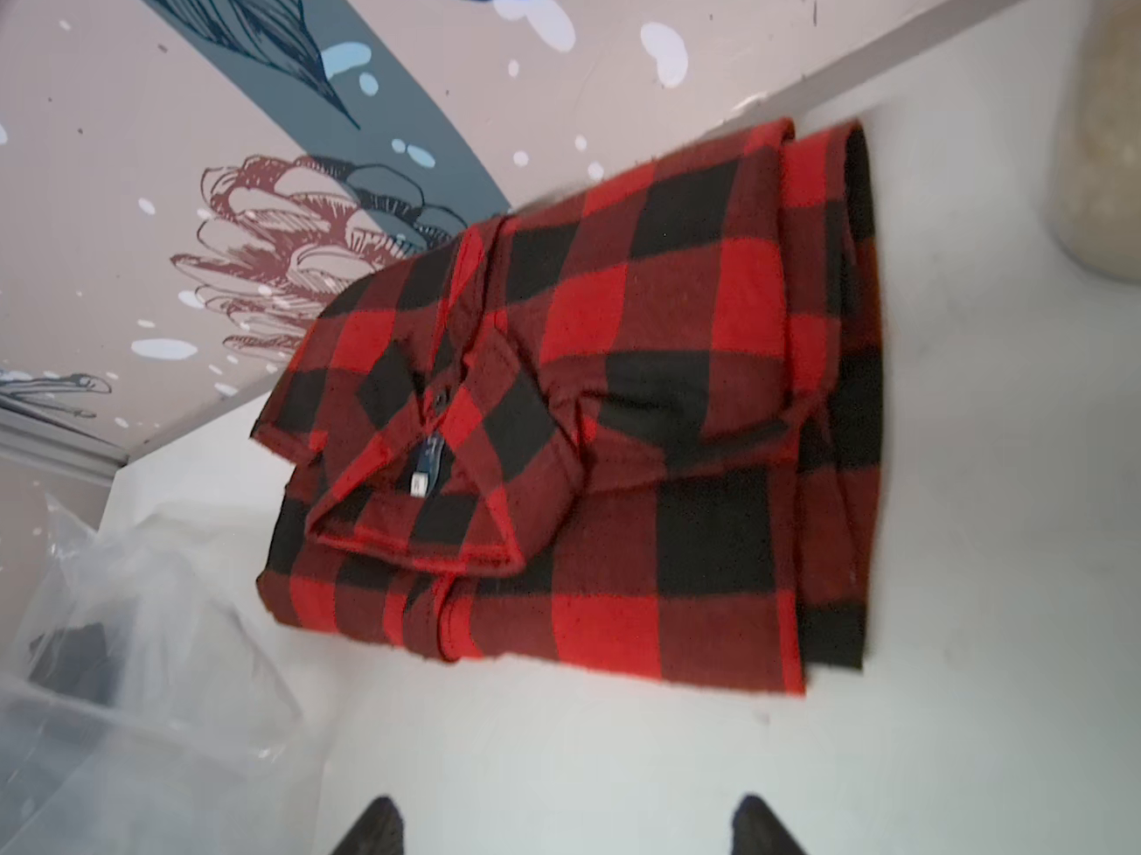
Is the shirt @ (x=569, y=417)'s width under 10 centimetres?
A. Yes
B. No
B.
